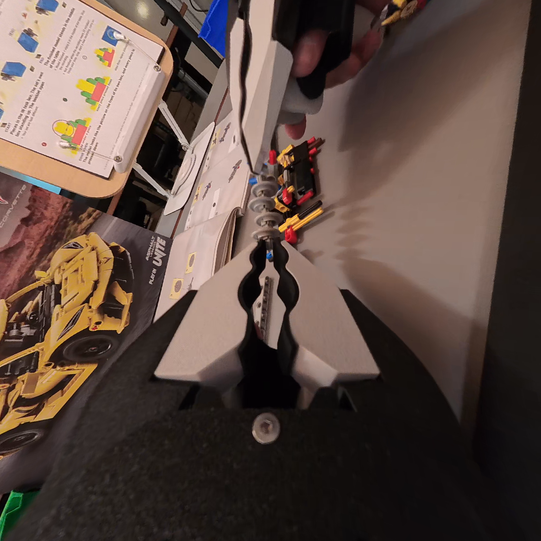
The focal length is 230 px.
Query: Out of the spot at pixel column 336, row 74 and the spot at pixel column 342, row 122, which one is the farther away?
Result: The spot at pixel column 342, row 122
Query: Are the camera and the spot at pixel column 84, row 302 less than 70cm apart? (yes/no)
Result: Yes
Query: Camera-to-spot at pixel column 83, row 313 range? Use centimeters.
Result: 34.2cm
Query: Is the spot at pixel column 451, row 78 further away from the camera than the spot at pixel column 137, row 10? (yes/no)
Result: No
